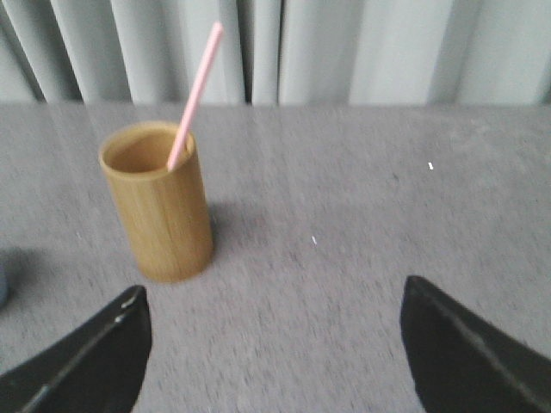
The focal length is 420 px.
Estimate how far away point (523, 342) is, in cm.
35.6
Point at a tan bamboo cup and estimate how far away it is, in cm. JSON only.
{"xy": [161, 204], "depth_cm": 34.5}
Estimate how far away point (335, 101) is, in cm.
71.8
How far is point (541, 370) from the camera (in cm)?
6.9
